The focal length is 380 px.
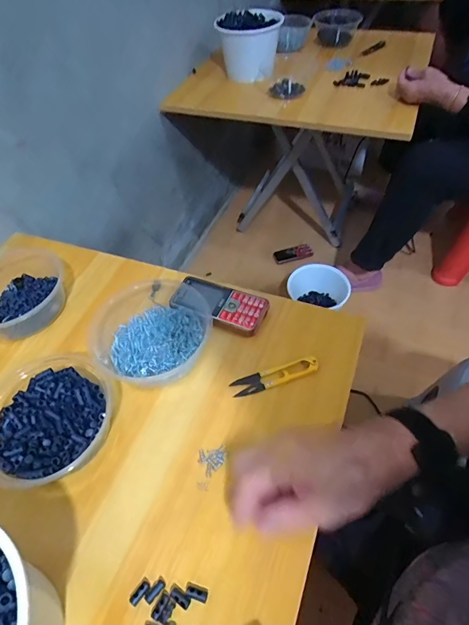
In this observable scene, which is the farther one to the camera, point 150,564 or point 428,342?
point 428,342

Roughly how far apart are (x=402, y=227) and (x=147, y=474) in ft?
3.733

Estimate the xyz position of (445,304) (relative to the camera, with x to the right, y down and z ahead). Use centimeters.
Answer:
(66.8, -2.4, 121.0)

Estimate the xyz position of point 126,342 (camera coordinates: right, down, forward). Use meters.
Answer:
(-0.137, 0.038, 0.485)

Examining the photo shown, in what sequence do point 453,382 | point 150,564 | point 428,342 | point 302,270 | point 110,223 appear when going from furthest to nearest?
point 428,342
point 302,270
point 110,223
point 453,382
point 150,564

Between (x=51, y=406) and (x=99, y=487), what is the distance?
0.328 ft

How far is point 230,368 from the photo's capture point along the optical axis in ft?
1.527

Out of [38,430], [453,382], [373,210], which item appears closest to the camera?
[38,430]

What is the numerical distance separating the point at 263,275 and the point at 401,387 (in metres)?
0.555

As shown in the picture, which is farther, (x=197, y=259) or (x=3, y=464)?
(x=197, y=259)

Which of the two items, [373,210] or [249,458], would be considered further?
[373,210]

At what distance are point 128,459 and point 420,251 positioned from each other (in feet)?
3.961

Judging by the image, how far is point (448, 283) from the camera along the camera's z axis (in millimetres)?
1182

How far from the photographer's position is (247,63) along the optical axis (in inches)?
38.82

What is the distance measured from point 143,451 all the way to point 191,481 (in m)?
0.063

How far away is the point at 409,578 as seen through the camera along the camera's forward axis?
36.5cm

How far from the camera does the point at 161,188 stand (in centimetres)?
109.9

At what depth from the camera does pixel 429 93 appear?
0.847 m

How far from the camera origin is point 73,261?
614mm

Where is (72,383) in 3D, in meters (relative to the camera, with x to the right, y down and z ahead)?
(-0.178, 0.078, 0.420)

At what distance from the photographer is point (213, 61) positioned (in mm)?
1032

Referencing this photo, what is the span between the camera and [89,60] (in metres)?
0.796

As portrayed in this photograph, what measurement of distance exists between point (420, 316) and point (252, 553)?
1.067 metres
